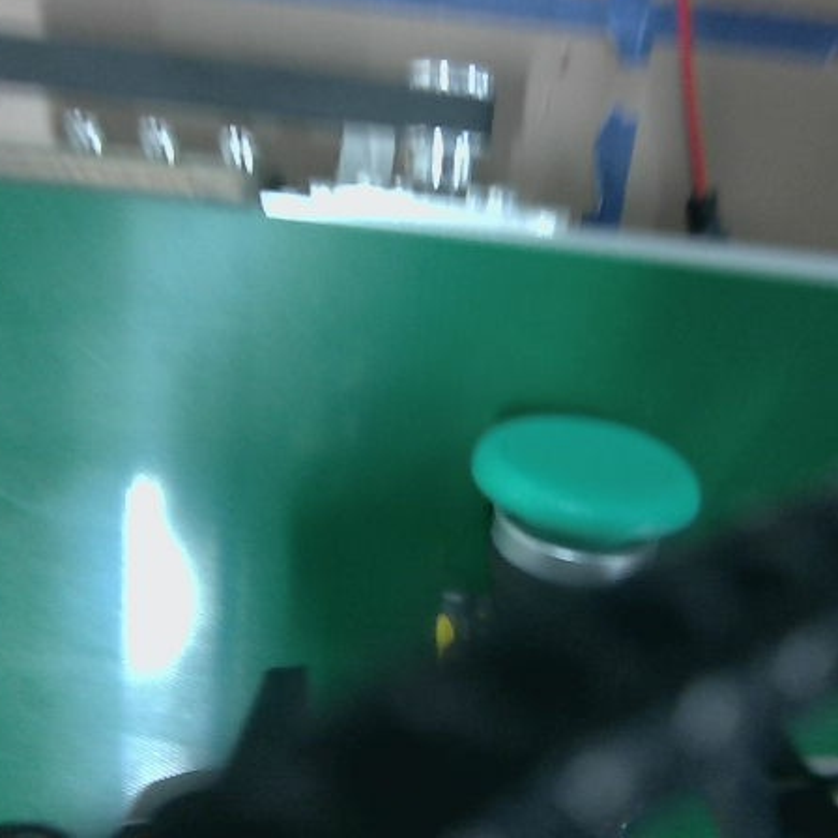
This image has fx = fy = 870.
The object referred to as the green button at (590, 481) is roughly 42 mm long.
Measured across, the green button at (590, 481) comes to 24 mm.
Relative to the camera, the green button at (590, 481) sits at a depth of 159 mm.
